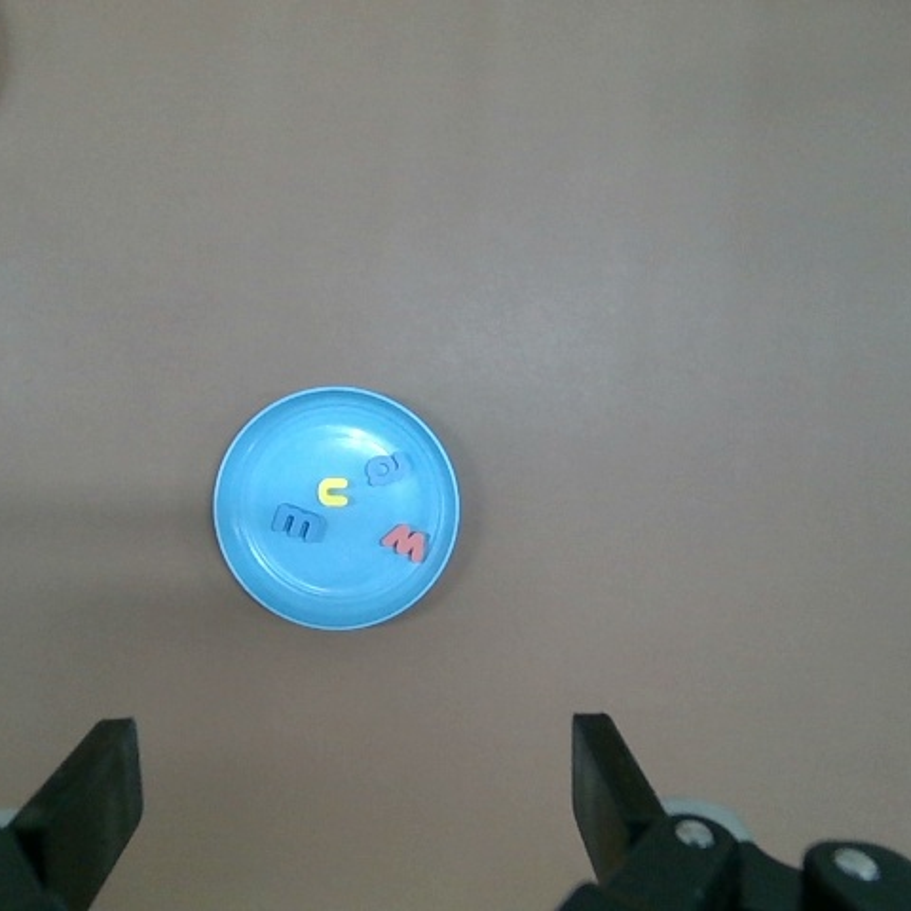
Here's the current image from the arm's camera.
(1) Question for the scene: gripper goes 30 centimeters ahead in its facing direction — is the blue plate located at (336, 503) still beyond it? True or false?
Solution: true
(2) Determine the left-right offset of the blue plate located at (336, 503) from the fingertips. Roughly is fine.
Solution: left 4 centimeters
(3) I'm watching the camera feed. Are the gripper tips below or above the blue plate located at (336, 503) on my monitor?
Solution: below
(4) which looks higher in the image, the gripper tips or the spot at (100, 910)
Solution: the gripper tips
